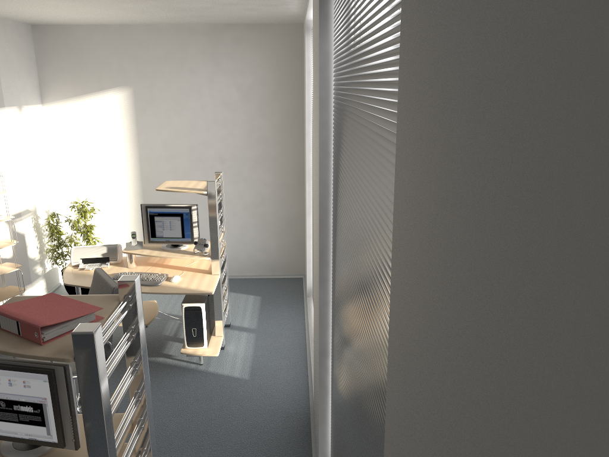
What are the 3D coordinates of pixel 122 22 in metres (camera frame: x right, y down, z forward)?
(-1.96, -2.22, 5.69)

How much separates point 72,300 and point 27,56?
4.68 meters

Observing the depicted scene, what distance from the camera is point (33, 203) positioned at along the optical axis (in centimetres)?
580

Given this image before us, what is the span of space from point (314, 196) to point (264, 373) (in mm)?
1892

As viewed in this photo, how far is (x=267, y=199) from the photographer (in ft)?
20.9

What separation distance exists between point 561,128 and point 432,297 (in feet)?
0.85

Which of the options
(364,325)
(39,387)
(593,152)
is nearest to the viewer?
(593,152)

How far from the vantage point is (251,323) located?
17.6 feet

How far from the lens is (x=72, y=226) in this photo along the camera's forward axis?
6112 millimetres

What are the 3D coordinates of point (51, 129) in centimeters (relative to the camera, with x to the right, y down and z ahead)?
(-293, -115, 610)

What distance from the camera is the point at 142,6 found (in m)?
4.53

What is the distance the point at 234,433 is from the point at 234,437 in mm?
44

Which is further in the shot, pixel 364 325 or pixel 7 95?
pixel 7 95

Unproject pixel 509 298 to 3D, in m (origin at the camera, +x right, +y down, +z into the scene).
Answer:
(0.12, 0.04, 0.31)

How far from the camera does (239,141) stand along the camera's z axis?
6.19 metres

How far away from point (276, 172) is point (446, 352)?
592 cm

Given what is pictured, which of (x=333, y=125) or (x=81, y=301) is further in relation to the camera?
(x=333, y=125)

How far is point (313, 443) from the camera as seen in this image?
352cm

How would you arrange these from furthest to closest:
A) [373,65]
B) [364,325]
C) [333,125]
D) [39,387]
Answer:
1. [333,125]
2. [39,387]
3. [364,325]
4. [373,65]

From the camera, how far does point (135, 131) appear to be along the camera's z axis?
6.13m

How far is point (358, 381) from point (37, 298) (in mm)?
1338

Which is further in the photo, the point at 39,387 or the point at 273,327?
the point at 273,327

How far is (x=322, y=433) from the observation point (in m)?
3.08
